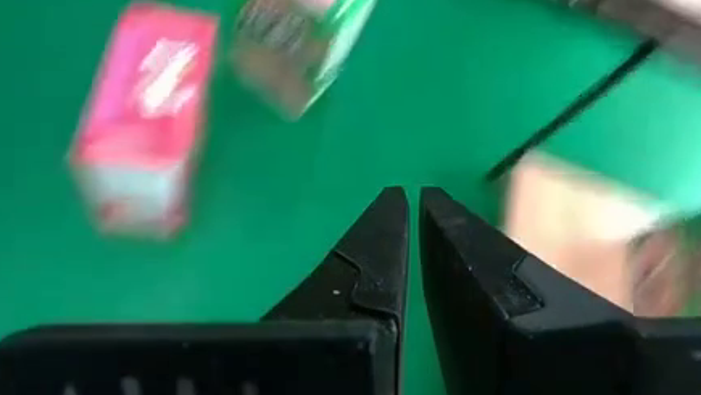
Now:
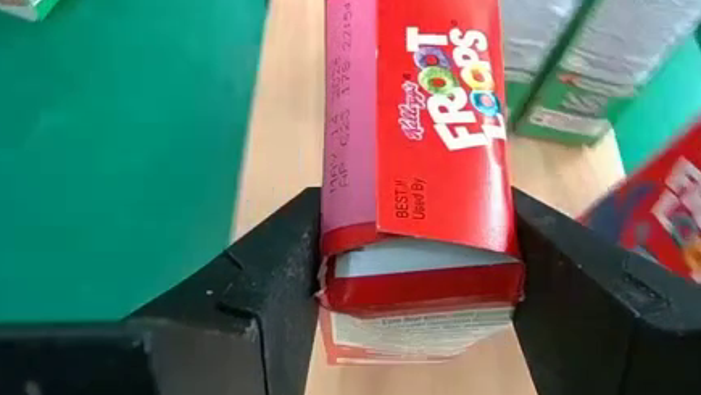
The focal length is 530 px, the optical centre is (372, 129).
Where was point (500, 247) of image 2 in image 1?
moved
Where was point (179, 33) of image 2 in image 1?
[411, 161]
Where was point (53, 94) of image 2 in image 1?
[308, 198]
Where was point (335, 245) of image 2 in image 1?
moved
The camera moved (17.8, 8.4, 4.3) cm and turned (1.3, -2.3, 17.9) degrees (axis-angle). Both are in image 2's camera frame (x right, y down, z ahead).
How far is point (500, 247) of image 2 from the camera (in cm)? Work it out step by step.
Match in image 1: it moved, so can't triangulate
Depth by eye ≈ 8.6 cm
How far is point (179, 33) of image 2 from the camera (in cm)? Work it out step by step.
Match in image 1: (411, 161)
Lens distortion: small
With the camera's turn undone = (411, 161) rotated by (-1.3, 2.3, -17.9) degrees = (442, 156)
Parallax in x = 442 - 179 = 263 px
Pixels from centre = 442 - 372 = 70 px
Depth = (focal length * move right - pixels from centre * move ahead) / parallax = (530 * 17.8 - 70 * 4.3) / 263 = (9434 - 301) / 263 = 9133 / 263 = 34.7 cm
